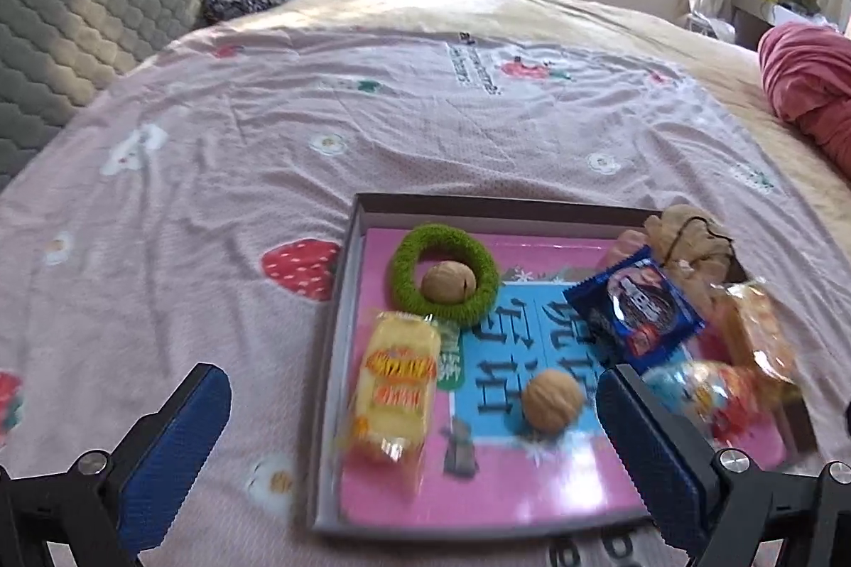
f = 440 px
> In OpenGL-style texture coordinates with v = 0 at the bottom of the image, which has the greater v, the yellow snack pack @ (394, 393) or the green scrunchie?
the green scrunchie
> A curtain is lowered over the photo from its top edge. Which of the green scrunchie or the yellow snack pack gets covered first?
the green scrunchie
